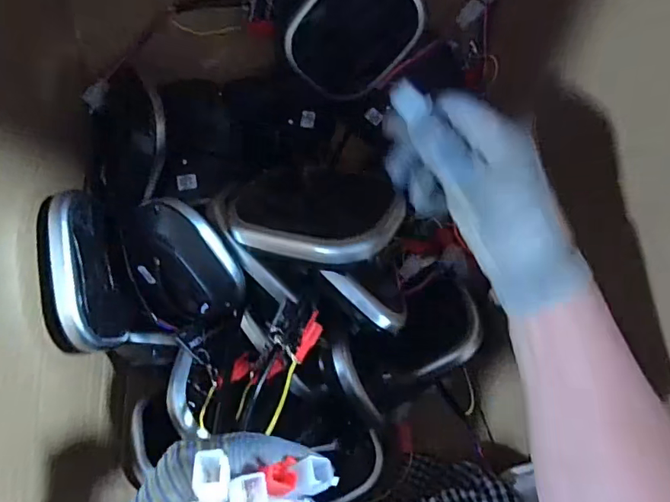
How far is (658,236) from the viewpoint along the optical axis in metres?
0.34

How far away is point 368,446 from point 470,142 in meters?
0.37

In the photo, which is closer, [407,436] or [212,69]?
[212,69]

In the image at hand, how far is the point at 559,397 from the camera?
29.6cm

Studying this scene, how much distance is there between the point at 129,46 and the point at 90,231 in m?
0.20

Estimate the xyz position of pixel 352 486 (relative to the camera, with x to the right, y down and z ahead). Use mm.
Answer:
(17, 246, 524)

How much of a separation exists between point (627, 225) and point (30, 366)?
0.45m

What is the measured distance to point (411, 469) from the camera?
0.55 meters

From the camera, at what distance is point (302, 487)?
0.855 ft

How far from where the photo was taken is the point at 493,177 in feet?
0.93

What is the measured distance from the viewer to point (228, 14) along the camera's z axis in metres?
0.49

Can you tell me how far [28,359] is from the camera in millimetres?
357

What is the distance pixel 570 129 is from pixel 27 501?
0.49 m

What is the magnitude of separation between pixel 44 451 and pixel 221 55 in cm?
39.3

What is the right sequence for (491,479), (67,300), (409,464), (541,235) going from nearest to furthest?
1. (541,235)
2. (67,300)
3. (491,479)
4. (409,464)

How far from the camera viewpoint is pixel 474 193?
28.3 cm

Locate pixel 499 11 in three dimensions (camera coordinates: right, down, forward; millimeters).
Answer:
(172, -253, 513)

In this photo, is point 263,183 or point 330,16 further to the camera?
point 263,183

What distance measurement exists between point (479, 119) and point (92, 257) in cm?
33.3

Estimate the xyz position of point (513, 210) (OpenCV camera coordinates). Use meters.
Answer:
(0.100, -0.023, 0.278)

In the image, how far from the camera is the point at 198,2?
47.5 centimetres

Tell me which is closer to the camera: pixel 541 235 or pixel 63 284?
pixel 541 235

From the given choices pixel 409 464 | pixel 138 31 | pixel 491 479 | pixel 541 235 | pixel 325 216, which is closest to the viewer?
pixel 541 235
